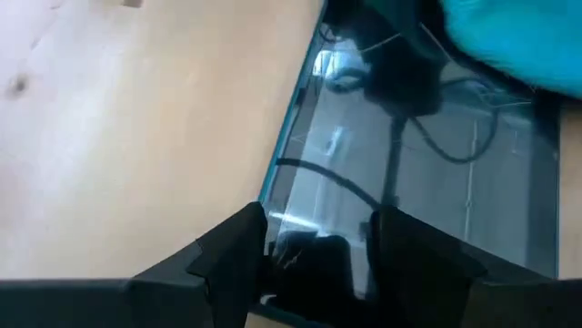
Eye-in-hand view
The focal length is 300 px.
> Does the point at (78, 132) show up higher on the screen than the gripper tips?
Yes.
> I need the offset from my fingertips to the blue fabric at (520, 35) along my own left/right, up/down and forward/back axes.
Roughly 8.9 cm to the right, 6.6 cm up and 4.3 cm forward.
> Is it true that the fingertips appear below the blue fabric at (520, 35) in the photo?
Yes.
